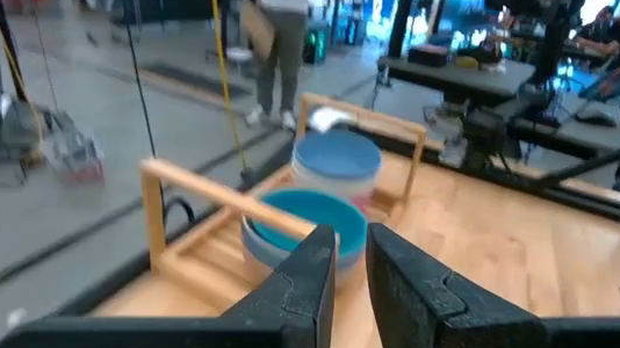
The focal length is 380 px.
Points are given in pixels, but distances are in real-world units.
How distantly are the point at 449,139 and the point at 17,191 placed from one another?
7.060 feet

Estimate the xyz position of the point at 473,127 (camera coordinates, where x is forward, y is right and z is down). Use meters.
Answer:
(0.867, 0.381, -0.110)

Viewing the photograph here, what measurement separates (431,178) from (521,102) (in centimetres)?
34.1

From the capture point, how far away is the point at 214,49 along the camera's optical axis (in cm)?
499.3

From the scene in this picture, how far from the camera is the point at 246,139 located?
9.368 ft

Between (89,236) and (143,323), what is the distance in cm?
202.0

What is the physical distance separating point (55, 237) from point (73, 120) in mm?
1383

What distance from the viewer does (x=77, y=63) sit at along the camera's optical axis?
12.737 feet

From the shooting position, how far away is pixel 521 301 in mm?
541

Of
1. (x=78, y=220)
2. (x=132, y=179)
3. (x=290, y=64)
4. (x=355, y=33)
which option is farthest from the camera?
(x=355, y=33)

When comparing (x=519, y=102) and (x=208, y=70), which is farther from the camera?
(x=208, y=70)

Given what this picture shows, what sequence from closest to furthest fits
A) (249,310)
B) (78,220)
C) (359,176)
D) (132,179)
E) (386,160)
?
(249,310) → (359,176) → (386,160) → (78,220) → (132,179)

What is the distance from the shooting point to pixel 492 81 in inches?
46.36

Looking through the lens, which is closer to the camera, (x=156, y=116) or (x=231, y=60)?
(x=156, y=116)

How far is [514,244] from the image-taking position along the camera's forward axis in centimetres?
66.9

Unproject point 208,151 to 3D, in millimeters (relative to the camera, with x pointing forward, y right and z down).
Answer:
(2615, -700, -156)

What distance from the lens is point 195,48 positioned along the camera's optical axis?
5001 millimetres

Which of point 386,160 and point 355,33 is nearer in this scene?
point 386,160

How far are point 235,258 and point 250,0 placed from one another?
264.5 cm

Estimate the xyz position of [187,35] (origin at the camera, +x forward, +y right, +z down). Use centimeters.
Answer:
(544.7, -176.1, -199.7)

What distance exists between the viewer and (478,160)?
89.5cm

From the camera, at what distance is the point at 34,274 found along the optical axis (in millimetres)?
1528

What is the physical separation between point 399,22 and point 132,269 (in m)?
1.144
